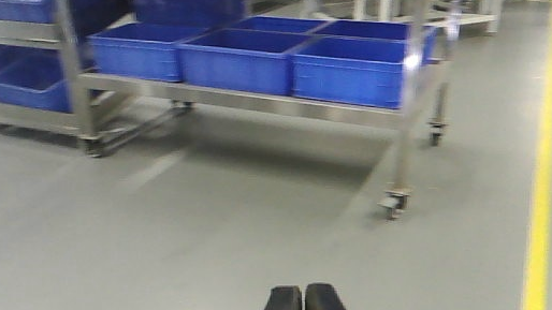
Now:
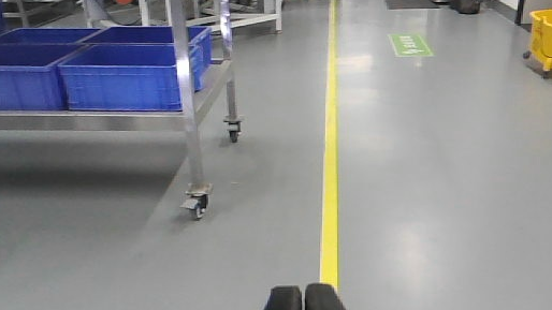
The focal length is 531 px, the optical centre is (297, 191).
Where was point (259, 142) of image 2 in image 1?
[461, 149]
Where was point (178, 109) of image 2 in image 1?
[396, 107]
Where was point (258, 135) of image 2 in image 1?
[460, 142]
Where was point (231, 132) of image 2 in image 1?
[434, 135]
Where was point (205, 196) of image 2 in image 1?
[405, 198]
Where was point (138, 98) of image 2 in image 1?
[357, 91]
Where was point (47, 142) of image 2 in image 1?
[261, 122]
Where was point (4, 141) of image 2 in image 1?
[225, 116]
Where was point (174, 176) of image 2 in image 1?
[371, 172]
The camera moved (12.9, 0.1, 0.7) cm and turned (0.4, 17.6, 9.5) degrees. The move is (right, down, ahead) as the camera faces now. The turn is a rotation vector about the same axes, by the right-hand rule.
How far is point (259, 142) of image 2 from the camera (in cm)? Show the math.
In image 1: (461, 149)
Lens distortion: small
Without the rotation = (461, 149) rotated by (-0.4, -17.6, -9.5) degrees = (285, 142)
Shift in x = 285 - 259 = 26 px
Pixels from centre = 285 - 297 = -12 px
Depth = (focal length × move right - pixels from centre × move ahead) / shift = (531 × 12.9 - (-12) × 0.7) / 26 = (6849.9 - (-8.4)) / 26 = 6858.3 / 26 = 263.8 cm
